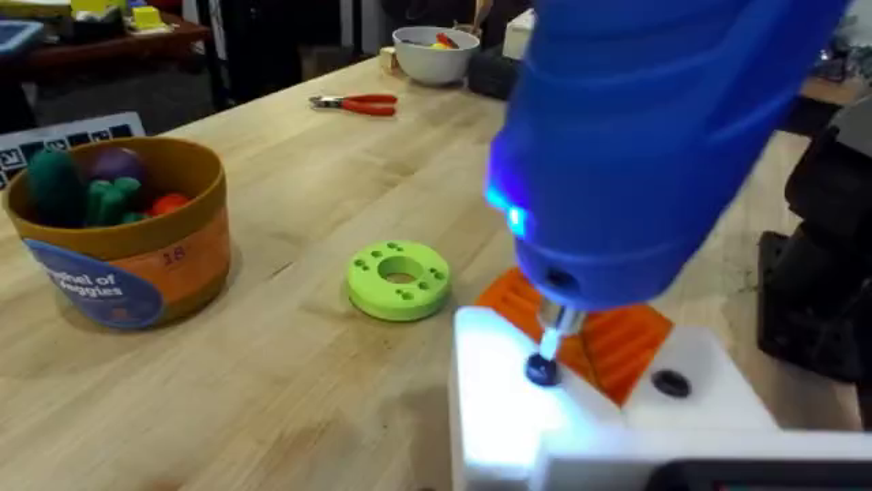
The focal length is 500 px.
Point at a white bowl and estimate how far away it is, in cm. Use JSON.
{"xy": [436, 51], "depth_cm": 80.3}
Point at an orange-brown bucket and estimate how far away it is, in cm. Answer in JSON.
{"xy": [130, 246], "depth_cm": 32.1}
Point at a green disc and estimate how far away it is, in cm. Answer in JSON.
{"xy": [397, 278], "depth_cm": 43.6}
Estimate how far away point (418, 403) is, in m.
0.339
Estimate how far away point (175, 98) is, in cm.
311.2
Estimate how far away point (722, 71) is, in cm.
9.0
